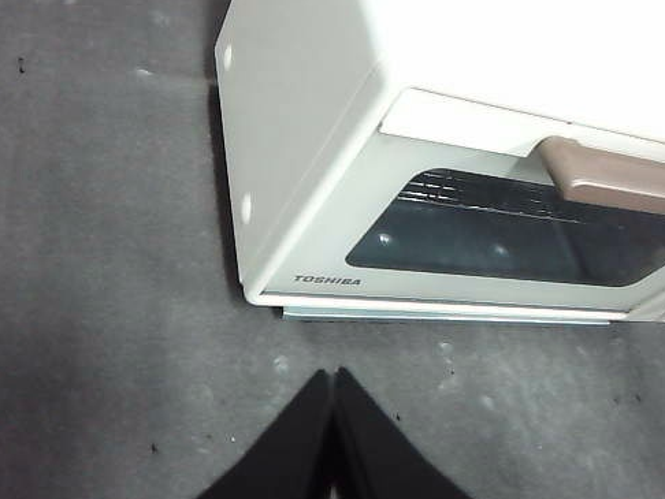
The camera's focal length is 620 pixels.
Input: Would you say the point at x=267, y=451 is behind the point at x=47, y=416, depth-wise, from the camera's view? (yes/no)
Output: No.
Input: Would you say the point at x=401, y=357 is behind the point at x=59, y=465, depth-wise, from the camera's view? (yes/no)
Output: Yes.
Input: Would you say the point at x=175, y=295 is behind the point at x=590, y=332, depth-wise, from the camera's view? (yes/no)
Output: No.
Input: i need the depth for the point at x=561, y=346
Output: 47.1 cm.
